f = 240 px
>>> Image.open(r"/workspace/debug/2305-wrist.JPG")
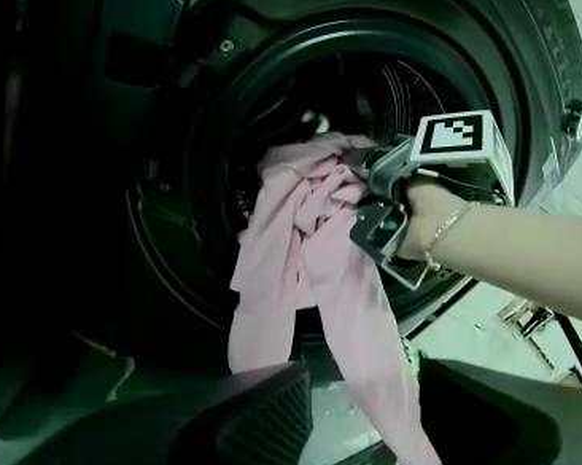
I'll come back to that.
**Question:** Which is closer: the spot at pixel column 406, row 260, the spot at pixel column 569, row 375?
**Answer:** the spot at pixel column 406, row 260

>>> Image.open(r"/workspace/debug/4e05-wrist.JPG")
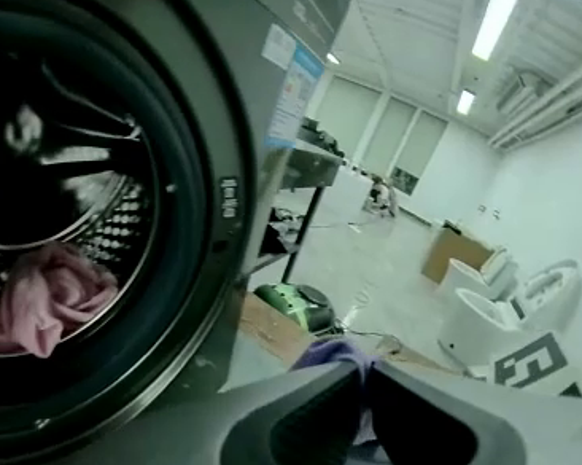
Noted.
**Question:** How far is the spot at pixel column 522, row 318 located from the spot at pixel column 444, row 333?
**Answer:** roughly 0.533m

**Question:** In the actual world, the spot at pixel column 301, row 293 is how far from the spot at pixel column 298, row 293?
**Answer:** roughly 0.017m

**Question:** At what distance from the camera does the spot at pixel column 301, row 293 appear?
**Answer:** roughly 1.051m

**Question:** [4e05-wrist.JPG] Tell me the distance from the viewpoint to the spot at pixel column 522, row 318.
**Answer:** roughly 0.949m

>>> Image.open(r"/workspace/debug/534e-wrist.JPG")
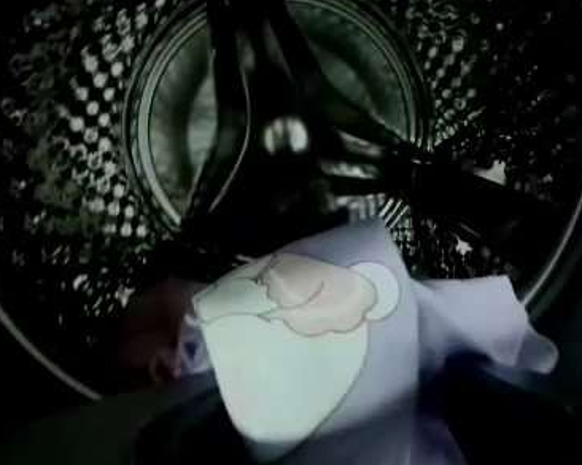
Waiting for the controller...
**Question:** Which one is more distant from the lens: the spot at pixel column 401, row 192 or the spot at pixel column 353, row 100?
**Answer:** the spot at pixel column 401, row 192

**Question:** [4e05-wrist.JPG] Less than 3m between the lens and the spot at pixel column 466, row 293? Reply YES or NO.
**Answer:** YES

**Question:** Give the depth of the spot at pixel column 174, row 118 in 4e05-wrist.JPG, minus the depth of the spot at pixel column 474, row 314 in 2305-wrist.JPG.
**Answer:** -2.159m

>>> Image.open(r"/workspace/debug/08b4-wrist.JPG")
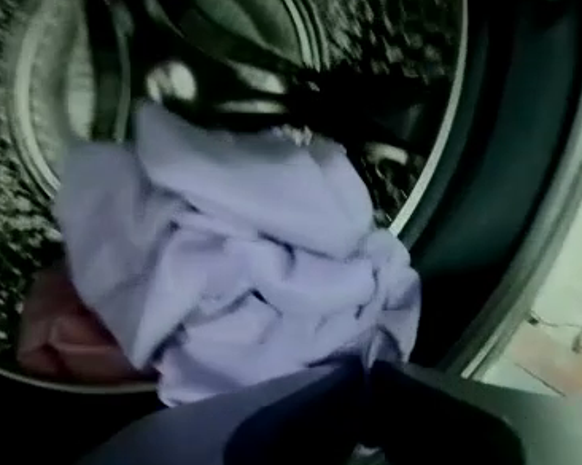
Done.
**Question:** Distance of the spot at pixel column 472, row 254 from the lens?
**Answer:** roughly 0.109m

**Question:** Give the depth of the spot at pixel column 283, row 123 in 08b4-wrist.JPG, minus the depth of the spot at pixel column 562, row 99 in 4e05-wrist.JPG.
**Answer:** -0.847m

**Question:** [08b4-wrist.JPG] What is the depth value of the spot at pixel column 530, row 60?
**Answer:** roughly 0.070m

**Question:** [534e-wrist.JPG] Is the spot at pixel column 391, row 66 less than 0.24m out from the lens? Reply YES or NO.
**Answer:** NO

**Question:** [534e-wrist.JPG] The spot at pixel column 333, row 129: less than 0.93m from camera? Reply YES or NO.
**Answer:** YES

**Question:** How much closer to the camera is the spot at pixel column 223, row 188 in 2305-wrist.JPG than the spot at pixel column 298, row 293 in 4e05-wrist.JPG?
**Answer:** 0.802m

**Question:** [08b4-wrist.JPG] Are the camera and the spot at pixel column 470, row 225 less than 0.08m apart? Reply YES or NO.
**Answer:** NO

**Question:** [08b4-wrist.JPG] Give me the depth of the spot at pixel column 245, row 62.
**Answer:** roughly 0.362m

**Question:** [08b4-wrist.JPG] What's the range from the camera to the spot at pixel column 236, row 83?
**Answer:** roughly 0.378m

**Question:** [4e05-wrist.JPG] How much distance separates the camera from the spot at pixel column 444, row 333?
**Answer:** roughly 1.316m

